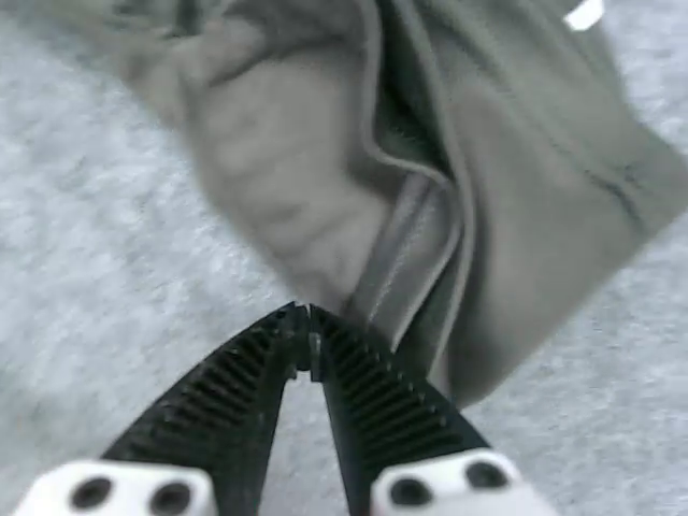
| estimated depth of the rumpled shirt at (324, 183) | 15.0 cm. |
| the spot at pixel (141, 39) depth from viewpoint | 13.6 cm. |
| nearer the camera, the spot at pixel (597, 89) or the spot at pixel (613, 330) | The spot at pixel (597, 89). |
